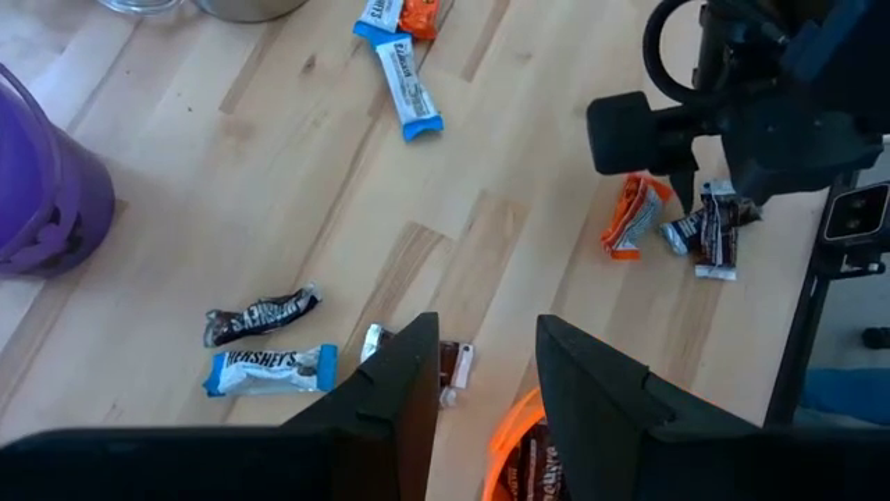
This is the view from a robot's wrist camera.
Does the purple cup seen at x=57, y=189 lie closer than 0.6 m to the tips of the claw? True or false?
true
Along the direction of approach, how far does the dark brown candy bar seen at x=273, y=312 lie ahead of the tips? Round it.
19 cm
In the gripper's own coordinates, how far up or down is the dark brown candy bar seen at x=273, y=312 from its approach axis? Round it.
down: 9 cm
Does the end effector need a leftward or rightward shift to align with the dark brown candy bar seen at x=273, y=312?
left
